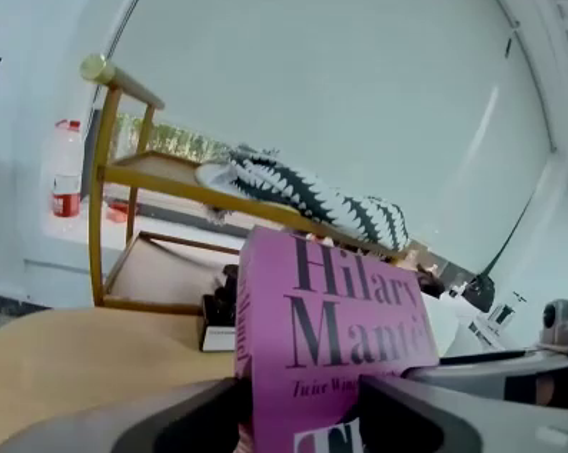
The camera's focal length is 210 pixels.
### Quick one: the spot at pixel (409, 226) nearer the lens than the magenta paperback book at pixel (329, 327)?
Nope.

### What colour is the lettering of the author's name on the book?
Black

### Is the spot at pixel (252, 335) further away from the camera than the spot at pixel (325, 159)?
Nope.

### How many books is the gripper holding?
The gripper is holding one book.

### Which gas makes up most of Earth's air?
Nitrogen

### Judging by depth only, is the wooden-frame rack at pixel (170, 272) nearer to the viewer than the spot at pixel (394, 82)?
Yep.

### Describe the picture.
A gripper holds a pink Hilary Mantel book above a light brown surface, with a wooden-frame rack, a patterned black and white item and a large pale blind behind it.

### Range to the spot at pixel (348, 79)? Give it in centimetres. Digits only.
76.6

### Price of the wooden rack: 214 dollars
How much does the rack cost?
The rack costs 214 dollars.

